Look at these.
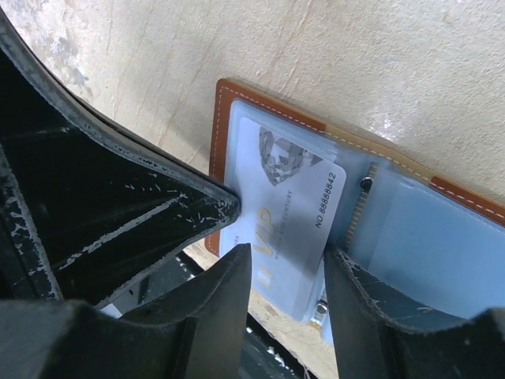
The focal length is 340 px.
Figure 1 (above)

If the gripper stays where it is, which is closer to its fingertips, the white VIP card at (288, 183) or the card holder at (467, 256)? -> the white VIP card
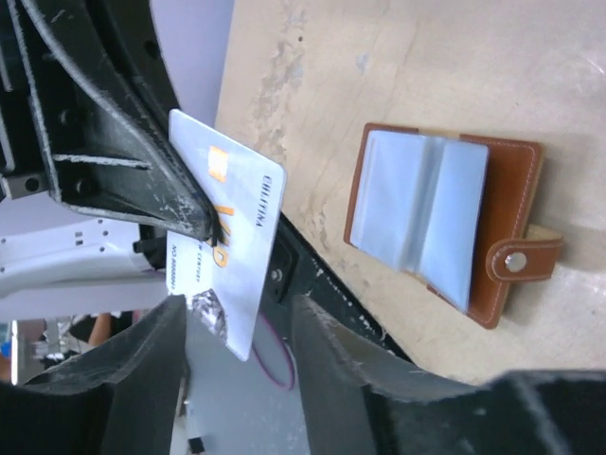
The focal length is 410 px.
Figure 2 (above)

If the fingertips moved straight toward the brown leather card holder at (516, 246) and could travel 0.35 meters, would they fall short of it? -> no
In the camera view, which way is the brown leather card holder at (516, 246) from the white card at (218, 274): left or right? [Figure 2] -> right
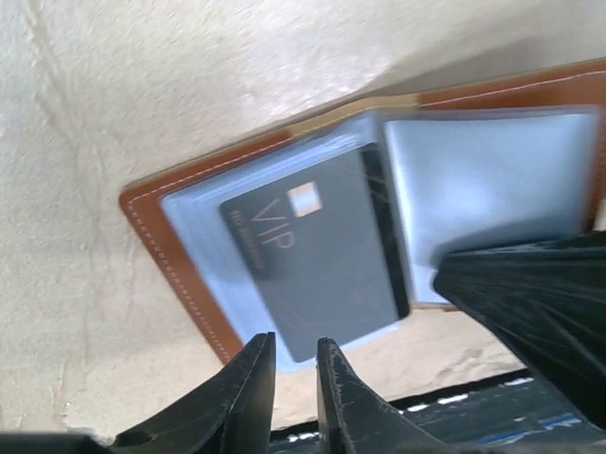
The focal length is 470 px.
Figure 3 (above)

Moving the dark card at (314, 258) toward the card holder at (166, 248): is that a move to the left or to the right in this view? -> left
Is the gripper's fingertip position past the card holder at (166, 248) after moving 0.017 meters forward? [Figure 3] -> no
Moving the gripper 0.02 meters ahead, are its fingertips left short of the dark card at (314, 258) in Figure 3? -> yes
